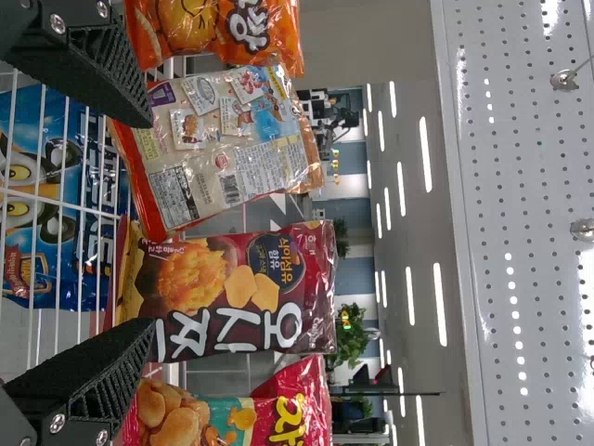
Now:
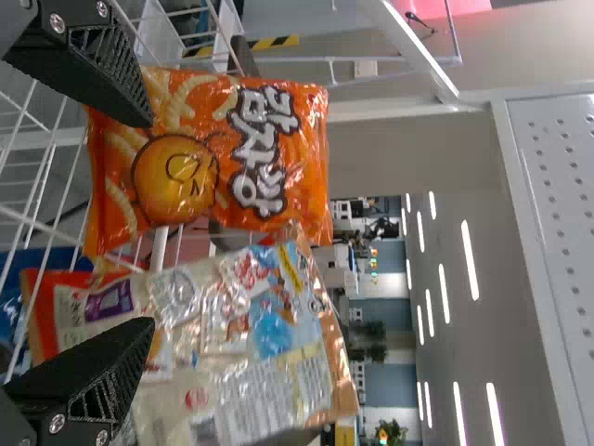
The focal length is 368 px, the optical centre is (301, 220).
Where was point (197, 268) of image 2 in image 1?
[214, 76]
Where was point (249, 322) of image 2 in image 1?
[251, 116]
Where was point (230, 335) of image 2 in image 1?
[240, 124]
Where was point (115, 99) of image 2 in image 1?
on the gripper
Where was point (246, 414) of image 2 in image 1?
[254, 175]
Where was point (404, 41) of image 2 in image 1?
out of view
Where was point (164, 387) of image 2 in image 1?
[201, 153]
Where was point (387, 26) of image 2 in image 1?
out of view
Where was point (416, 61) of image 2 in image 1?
out of view
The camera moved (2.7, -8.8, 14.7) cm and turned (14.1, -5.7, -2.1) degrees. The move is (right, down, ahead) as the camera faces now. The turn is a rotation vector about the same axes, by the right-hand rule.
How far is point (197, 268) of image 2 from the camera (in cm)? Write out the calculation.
Same point in image 1: (214, 76)
Lens distortion: small
Without the rotation = (214, 76) rotated by (-14.1, 5.7, 2.1) degrees = (259, 172)
Disparity in y = 172 - 268 = -96 px
Pixels from centre = 172 - 220 = -48 px
Depth = (focal length × move down - pixels from centre × move ahead) / disparity = (368 × (-8.8) - (-48) × 14.7) / (-96) = (-3238.4 - (-705.6)) / (-96) = -2532.8 / (-96) = 26.4 cm
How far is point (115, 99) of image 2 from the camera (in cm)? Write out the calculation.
Same point in image 1: it moves with the camera, so can't triangulate
Depth ≈ 13.2 cm
